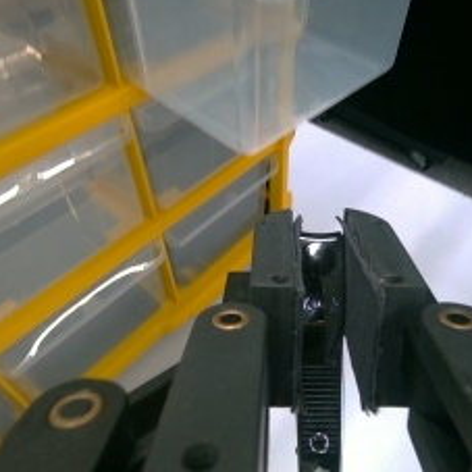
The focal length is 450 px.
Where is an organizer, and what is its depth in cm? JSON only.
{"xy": [252, 46], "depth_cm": 15.2}
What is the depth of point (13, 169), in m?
0.198
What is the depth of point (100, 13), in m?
0.196
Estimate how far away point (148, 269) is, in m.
0.301
